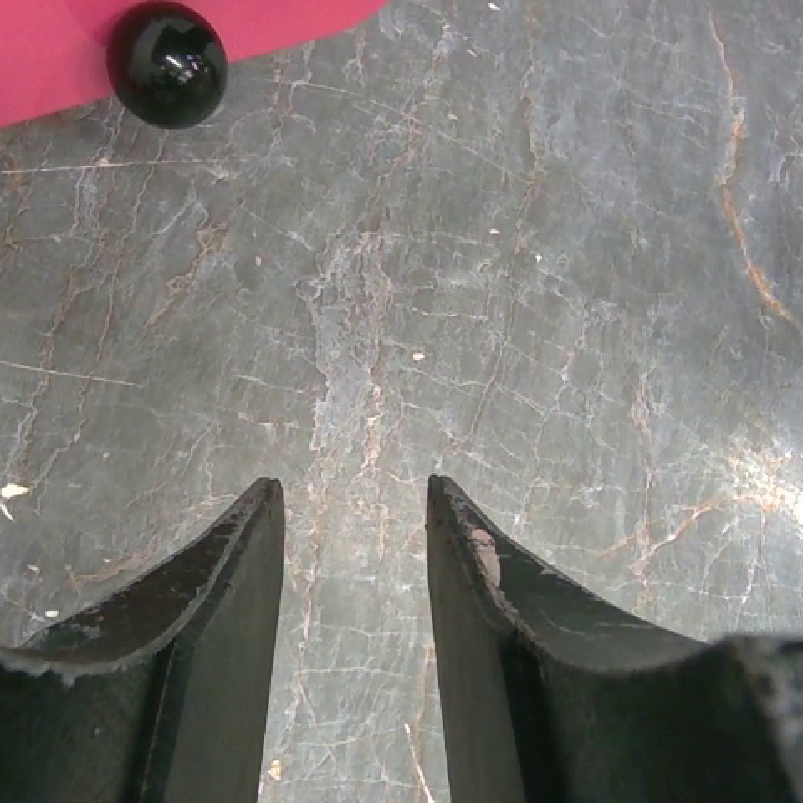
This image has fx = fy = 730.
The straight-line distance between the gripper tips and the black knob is 4.6 inches.
